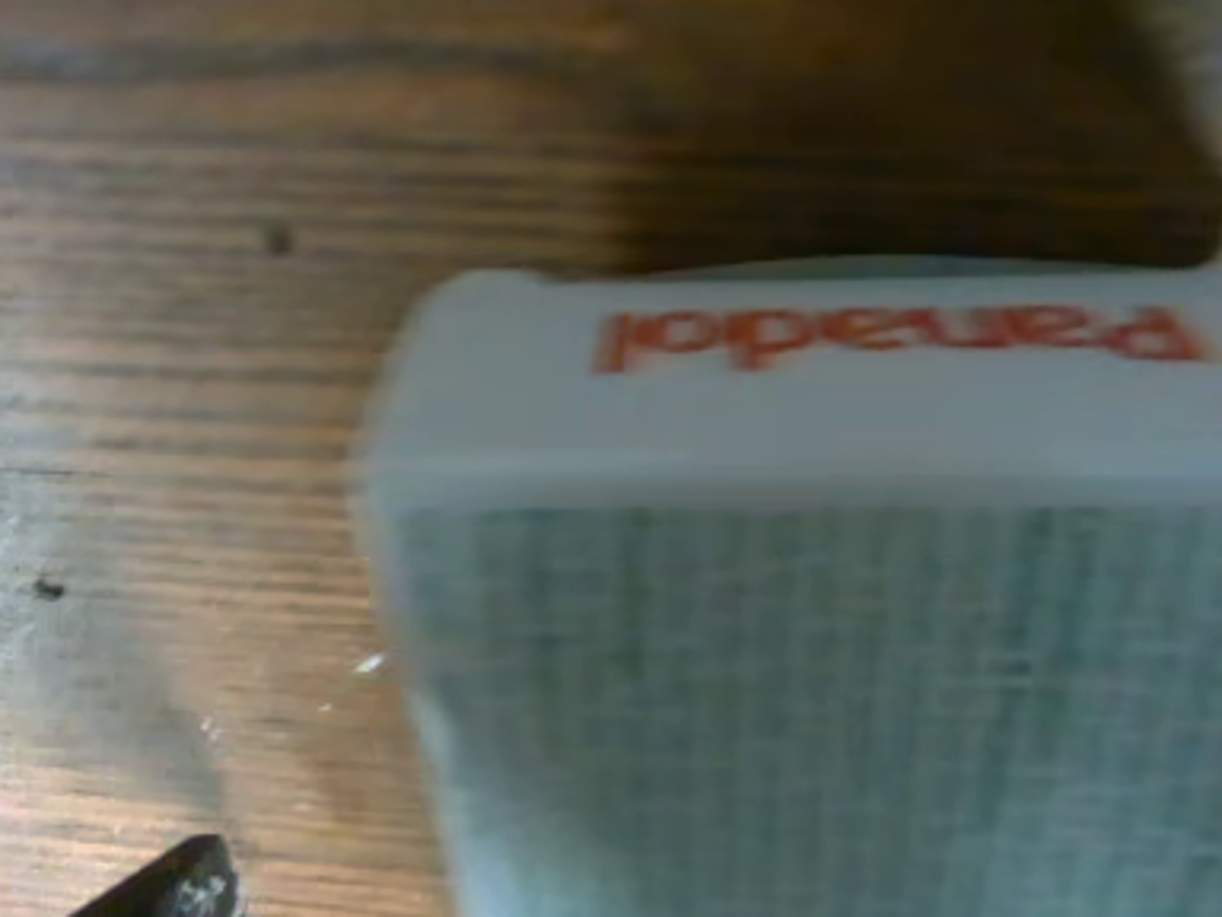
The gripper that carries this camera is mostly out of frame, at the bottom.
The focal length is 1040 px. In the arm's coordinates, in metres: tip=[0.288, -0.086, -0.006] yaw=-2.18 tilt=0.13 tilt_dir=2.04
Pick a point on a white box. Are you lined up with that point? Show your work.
White box: pixel (924, 584)
Going straight down, the gripper lands at: (612, 894)
Error right in the image: about 0.017 m
Error up in the image: about 0.049 m
Image right, in the arm's axes = (cos(yaw), sin(yaw)) = (cos(-2.18), sin(-2.18)) = (-0.572, -0.820)
Image up, in the arm's axes = (-sin(yaw), cos(yaw)) = (0.820, -0.572)
Move = error right * image right + error up * image up = 0.017 * (-0.572, -0.820) + 0.049 * (0.820, -0.572) = (0.030, -0.042) m
New position = tip + move = (0.288, -0.086) + (0.030, -0.042) = (0.318, -0.128) m
Distance to move = sqrt(0.030^2 + (-0.042)^2) = 0.052 m
Lined up (within 0.02 m)? 0.052 >= 0.02, so no
